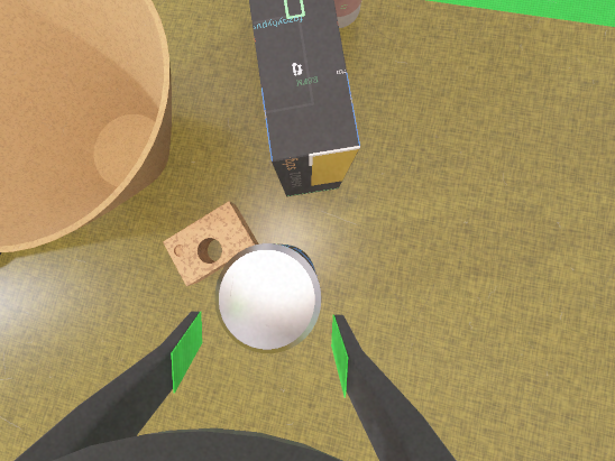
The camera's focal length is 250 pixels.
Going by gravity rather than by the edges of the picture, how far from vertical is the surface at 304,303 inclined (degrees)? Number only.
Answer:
90
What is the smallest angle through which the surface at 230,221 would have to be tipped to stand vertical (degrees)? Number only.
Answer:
90
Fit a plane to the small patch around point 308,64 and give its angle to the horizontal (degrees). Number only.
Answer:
0
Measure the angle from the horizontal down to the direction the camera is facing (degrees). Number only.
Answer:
86
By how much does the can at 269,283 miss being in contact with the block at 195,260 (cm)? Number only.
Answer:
1.0
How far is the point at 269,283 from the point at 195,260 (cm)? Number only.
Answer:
13.1
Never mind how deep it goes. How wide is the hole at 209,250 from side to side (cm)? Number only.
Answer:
2.6
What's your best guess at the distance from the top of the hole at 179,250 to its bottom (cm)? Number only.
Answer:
0.4
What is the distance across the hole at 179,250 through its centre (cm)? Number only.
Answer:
1.2
